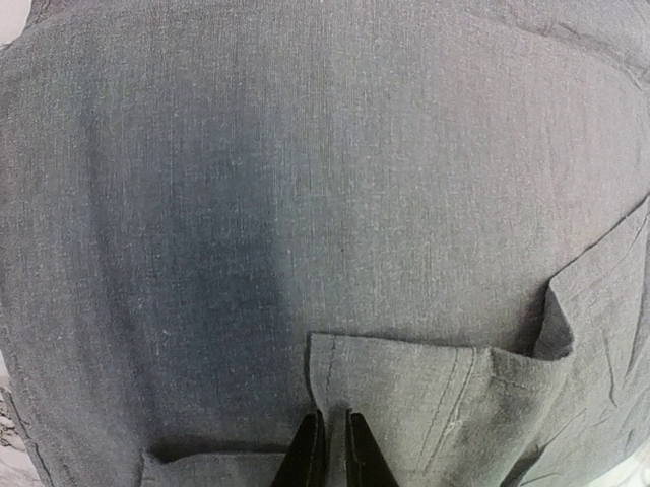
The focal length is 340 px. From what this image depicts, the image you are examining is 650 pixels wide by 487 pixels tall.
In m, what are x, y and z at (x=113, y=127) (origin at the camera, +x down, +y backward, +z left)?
(-0.037, -0.083, 0.065)

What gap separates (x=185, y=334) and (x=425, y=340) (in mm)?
76

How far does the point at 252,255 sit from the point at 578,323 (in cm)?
14.1

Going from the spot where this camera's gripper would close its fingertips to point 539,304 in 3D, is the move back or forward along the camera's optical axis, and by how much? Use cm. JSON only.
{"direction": "forward", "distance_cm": 3.0}

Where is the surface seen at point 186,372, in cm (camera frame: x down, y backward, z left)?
(3.7, -9.2, 4.3)

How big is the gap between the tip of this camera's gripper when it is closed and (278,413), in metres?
0.019

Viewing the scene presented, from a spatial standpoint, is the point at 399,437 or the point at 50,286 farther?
the point at 399,437

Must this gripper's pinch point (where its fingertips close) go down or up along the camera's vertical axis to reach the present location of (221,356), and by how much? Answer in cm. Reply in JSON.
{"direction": "up", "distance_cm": 2.2}

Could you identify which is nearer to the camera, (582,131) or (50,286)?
(50,286)

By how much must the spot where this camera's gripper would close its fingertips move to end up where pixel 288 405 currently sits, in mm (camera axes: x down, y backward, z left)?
(-4, -7, 14)

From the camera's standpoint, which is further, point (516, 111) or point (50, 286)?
point (516, 111)

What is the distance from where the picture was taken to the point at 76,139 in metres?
0.081

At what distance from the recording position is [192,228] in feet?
0.300

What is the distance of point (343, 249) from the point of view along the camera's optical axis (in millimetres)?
102

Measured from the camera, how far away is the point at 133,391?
8.8 centimetres

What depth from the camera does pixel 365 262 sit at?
104 millimetres

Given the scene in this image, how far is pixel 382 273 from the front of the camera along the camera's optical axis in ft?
0.346

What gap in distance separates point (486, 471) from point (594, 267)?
103 millimetres

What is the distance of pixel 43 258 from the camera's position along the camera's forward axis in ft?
0.263

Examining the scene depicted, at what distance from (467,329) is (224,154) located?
0.098 meters

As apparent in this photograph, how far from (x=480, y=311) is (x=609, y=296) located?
0.288 ft

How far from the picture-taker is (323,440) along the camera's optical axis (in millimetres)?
87

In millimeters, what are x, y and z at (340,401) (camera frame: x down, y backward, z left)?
(47, -101, -3)

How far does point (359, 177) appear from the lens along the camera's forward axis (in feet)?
0.334

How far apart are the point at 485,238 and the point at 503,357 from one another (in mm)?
44
